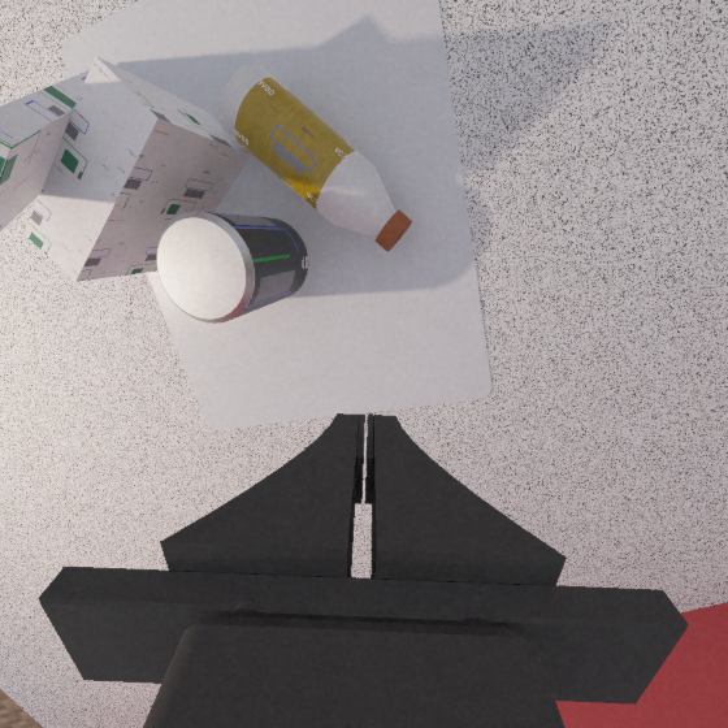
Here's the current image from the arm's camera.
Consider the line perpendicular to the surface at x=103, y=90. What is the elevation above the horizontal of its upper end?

Approximately 90 deg

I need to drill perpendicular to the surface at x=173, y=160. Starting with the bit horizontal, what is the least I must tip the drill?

Approximately 0 deg

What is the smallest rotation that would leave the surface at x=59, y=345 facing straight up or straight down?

Approximately 0 deg

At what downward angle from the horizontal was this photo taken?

Approximately 67 deg

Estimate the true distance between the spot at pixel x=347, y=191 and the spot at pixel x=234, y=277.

Approximately 10.2 cm

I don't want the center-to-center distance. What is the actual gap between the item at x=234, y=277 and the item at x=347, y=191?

Approximately 3.0 cm

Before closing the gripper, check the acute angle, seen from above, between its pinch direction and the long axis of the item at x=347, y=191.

Approximately 37 deg

